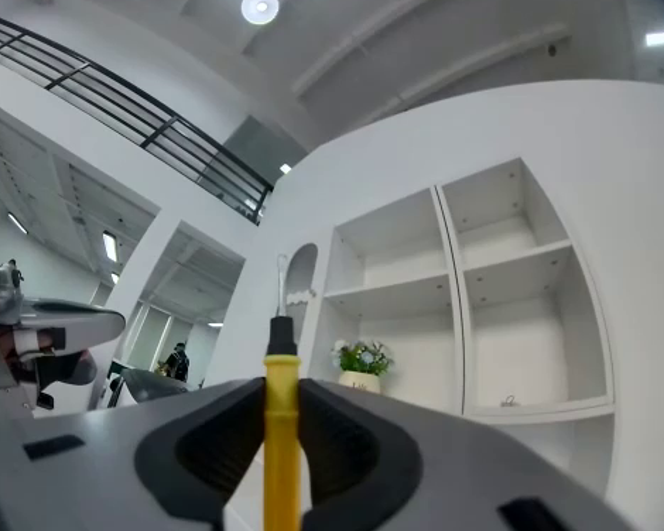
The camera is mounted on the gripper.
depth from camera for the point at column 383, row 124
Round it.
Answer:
roughly 1.63 m
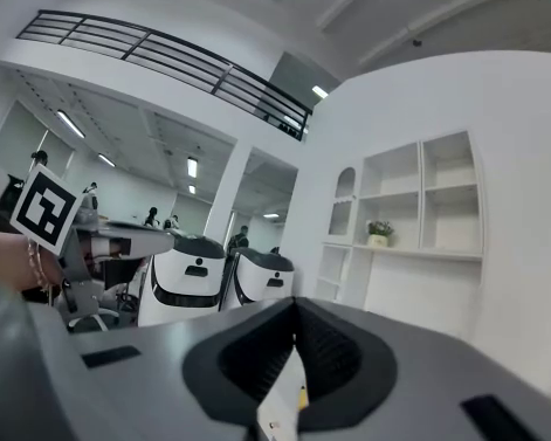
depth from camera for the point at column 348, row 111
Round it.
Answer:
roughly 1.83 m
